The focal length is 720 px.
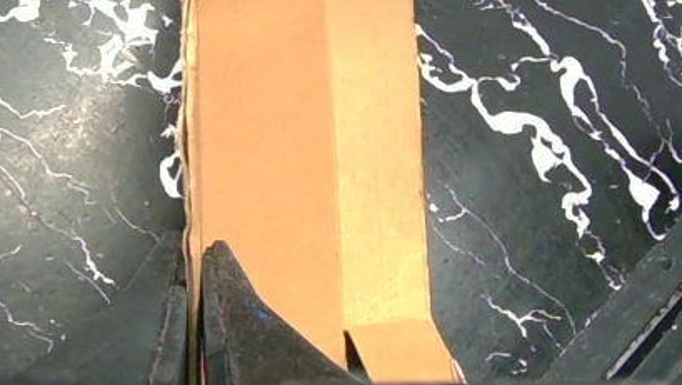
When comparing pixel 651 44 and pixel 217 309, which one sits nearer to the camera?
pixel 217 309

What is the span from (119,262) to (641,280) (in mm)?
280

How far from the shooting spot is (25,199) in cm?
31.7

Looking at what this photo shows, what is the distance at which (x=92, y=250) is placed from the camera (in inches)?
12.86

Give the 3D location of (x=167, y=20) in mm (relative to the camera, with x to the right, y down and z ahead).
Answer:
(-85, -85, 344)

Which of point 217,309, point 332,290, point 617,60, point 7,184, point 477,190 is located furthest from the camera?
point 617,60

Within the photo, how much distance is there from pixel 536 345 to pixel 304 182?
0.158 metres

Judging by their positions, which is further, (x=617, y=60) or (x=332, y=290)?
(x=617, y=60)

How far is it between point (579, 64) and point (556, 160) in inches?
2.22

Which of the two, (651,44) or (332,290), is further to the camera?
(651,44)

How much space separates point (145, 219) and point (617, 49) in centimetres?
27.8

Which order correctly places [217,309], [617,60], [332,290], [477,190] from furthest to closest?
[617,60] > [477,190] > [332,290] > [217,309]

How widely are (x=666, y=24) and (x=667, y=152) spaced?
73mm

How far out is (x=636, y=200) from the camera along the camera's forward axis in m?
0.428

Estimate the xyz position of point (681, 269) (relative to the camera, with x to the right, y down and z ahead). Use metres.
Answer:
(0.182, 0.041, 0.435)

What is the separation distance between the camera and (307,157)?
1.108 feet

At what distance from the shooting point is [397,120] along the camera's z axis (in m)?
0.371

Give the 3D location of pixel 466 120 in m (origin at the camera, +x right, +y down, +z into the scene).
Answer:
(0.063, -0.038, 0.396)

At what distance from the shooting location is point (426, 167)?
0.387 m

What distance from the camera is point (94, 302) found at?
0.326 meters

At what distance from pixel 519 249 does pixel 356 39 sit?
0.141 meters

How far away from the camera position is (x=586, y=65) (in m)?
0.423

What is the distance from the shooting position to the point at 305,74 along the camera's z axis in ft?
1.103
